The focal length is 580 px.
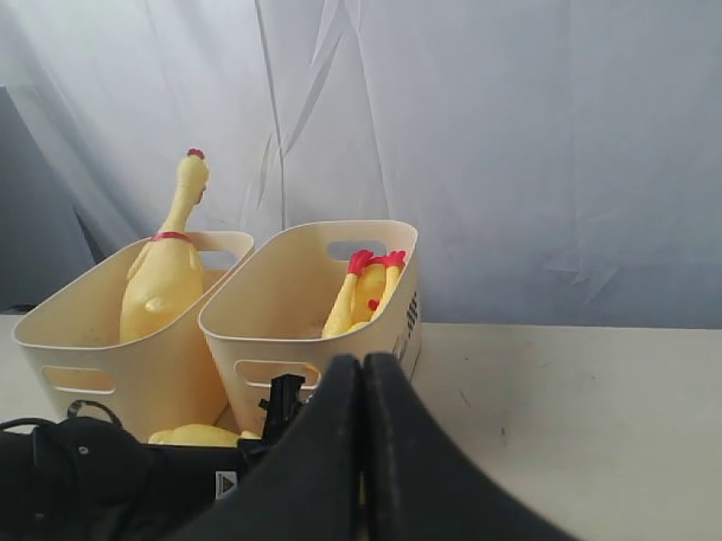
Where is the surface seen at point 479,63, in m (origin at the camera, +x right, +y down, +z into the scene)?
(0.137, -0.240, 0.668)

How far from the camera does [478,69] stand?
0.671 meters

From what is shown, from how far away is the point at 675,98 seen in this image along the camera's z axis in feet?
2.069

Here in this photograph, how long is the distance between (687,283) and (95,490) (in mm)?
704

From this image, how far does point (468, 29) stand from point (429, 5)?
0.052 meters

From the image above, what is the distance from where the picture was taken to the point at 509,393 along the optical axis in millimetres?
588

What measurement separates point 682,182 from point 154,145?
706 millimetres

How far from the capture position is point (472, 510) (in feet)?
0.219

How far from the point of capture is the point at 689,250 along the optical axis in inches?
28.06

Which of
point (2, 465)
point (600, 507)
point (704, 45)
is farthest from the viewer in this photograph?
point (704, 45)

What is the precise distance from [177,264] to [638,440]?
19.03 inches

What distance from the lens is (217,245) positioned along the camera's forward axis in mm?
709

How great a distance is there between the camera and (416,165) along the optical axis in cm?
75.4

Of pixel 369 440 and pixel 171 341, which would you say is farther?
pixel 171 341

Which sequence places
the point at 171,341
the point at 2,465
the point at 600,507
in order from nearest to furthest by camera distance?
the point at 2,465 < the point at 600,507 < the point at 171,341

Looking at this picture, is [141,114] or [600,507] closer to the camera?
[600,507]

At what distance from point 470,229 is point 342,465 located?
0.722 metres

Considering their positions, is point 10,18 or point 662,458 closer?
point 662,458

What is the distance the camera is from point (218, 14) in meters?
0.723

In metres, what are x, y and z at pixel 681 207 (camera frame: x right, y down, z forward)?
(0.376, -0.074, 0.689)

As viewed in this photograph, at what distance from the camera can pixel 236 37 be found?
73.2 cm

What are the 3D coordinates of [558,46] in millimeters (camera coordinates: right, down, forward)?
(218, -247, 635)

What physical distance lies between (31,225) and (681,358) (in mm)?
1090
